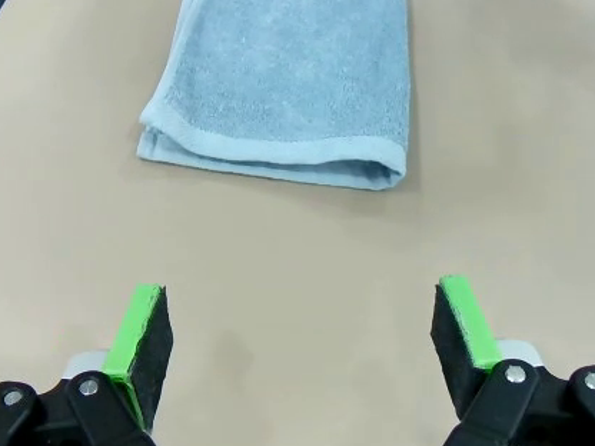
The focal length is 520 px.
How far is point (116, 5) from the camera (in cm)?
38.0
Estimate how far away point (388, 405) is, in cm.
25.0
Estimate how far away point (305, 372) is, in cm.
25.6
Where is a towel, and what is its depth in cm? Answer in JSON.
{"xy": [283, 85], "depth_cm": 35.1}
